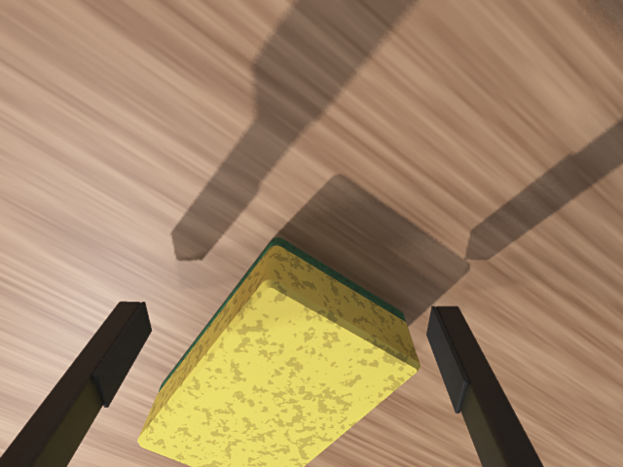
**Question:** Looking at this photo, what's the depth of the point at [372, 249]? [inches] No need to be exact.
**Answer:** It's about 6 inches away.

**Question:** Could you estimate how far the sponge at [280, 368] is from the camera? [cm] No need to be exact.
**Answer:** Close to 15 centimetres.

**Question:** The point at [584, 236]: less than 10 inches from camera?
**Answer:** Yes.

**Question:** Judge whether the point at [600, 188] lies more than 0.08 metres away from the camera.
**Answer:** Yes.

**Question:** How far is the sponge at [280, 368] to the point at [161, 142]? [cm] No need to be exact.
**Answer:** About 10 centimetres.

